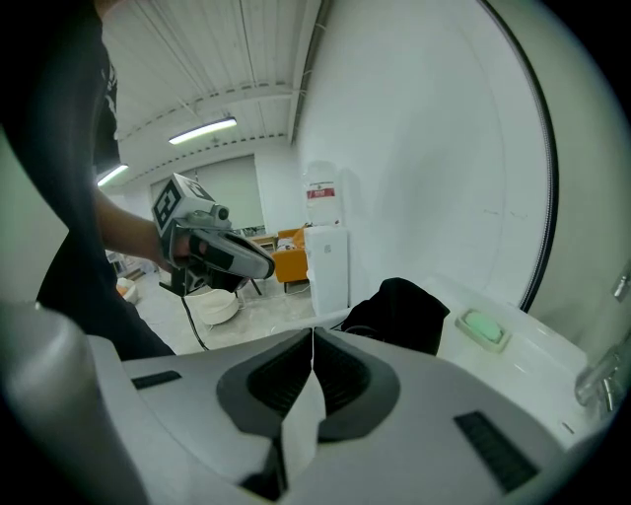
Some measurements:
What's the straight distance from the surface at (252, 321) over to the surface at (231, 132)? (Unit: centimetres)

about 366.6 cm

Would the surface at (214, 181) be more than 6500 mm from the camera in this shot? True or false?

false

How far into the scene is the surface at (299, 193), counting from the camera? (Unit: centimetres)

about 350.2 cm

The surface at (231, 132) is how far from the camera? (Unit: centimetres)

about 244.2 cm

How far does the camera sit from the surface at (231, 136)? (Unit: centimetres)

about 259.7 cm

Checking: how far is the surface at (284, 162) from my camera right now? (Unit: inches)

about 128.3 in

